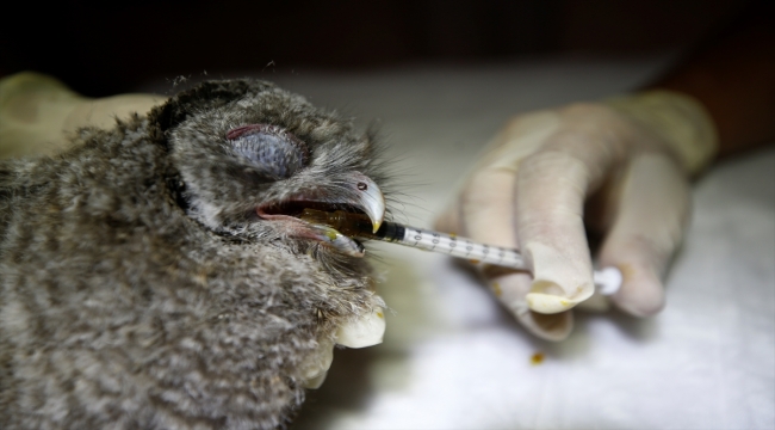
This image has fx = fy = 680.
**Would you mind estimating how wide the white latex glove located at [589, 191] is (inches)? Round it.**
4 inches

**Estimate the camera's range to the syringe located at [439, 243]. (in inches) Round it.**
8 inches

